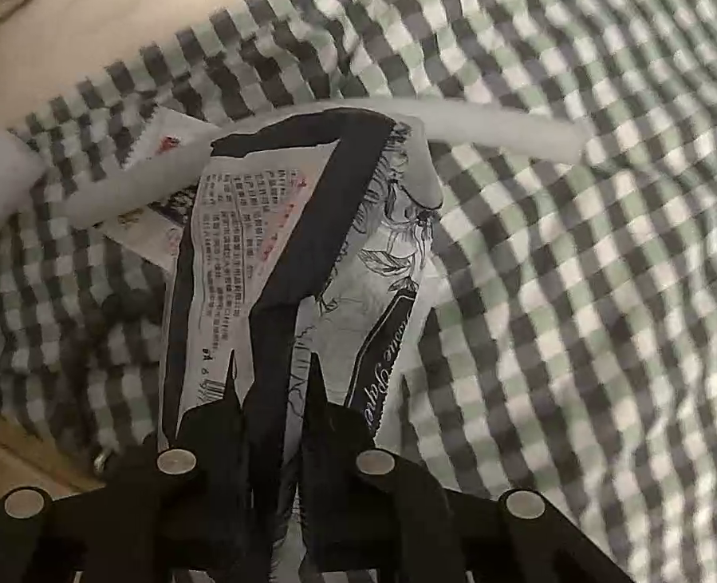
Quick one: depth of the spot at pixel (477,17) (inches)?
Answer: Approx. 7.0 in.
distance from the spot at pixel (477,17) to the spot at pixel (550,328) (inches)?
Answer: Approx. 5.0 in.
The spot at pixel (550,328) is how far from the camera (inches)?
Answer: Approx. 7.0 in.
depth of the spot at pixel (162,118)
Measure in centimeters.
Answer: Approx. 19.7 cm.
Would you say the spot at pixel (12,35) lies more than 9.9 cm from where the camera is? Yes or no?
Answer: Yes.
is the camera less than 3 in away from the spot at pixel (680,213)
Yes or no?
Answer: No.
